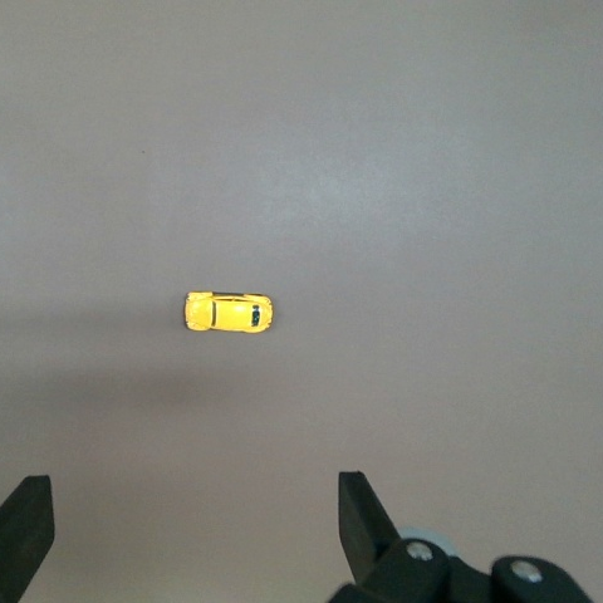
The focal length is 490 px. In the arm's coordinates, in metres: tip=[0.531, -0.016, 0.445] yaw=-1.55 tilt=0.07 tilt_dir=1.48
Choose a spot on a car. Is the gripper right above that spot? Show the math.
Car: pixel (229, 312)
Spot straight below the gripper: (240, 316)
Error right in the image ≈ -0.013 m
Error up in the image ≈ 0.005 m
Image right, in the arm's axes = (cos(yaw), sin(yaw)) = (cos(-1.55), sin(-1.55)) = (0.021, -1.000)
Image up, in the arm's axes = (-sin(yaw), cos(yaw)) = (1.000, 0.021)
Move = error right * image right + error up * image up = -0.013 * (0.021, -1.000) + 0.005 * (1.000, 0.021) = (0.005, 0.013) m
Goal = tip + move = (0.531, -0.016) + (0.005, 0.013) = (0.536, -0.003) m
Distance to move = sqrt(0.005^2 + 0.013^2) = 0.014 m
Lined up (within 0.02 m)? 0.014 < 0.02, so yes
